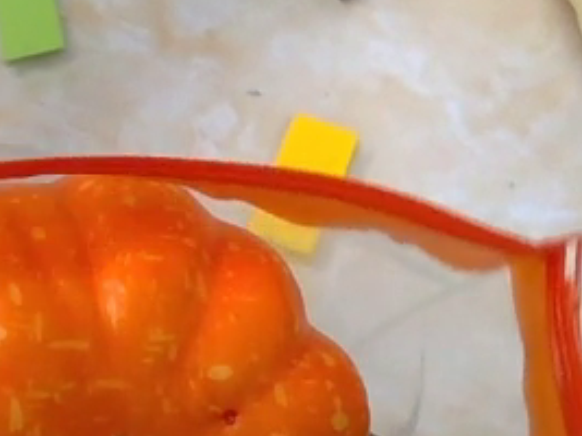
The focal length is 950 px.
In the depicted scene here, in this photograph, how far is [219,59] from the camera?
37.4 cm

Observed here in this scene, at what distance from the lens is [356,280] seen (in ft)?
1.119

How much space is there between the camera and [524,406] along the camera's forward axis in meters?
0.328

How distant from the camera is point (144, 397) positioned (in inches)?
4.43

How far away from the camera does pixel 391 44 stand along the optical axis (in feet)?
1.254

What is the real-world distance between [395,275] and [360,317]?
2.0cm

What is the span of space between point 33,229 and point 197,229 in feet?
0.071

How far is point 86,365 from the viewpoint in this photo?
0.109 metres

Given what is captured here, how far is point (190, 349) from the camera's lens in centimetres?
11.7

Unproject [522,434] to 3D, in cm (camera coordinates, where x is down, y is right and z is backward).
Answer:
(7.2, 7.4, -32.3)

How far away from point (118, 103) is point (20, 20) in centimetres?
4.9

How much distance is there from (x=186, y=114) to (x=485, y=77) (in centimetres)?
11.2

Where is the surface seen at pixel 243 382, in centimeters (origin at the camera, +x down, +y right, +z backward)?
(2.1, -0.6, -11.8)

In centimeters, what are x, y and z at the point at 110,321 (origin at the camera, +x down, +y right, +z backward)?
(1.2, -2.2, -11.2)

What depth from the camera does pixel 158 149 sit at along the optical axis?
0.356 m

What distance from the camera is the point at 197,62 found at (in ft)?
1.223

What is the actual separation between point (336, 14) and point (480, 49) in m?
0.056
